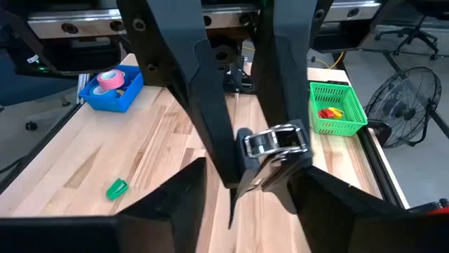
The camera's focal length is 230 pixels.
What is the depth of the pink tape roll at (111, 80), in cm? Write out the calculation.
True span ≈ 6.3 cm
Edge pixels: (98, 83), (123, 76)
Span in pixels = sqrt((123 - 98)^2 + (83 - 76)^2) = 26 px
Distance = focal length * true span / span in pixels = 230 * 6.3 / 26 = 55.7 cm
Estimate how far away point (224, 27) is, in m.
0.11
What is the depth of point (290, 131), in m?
0.07
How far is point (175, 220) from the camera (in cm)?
6.1
